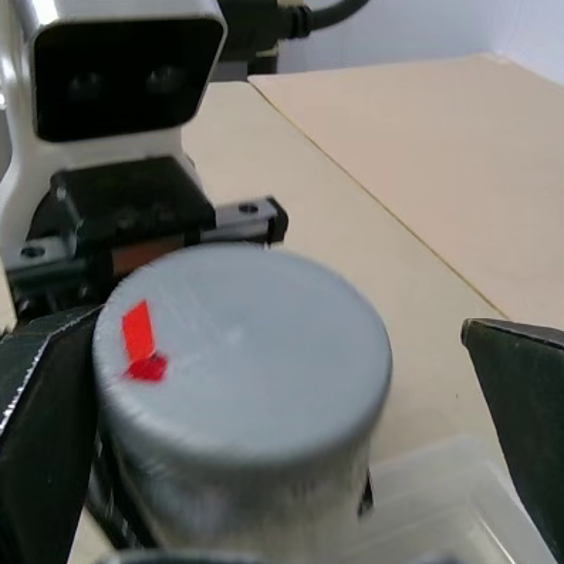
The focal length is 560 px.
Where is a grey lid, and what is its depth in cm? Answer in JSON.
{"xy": [276, 350], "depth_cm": 8.6}
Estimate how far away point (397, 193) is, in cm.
48.4
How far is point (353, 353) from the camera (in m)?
0.087
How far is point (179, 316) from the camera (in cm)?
9.1
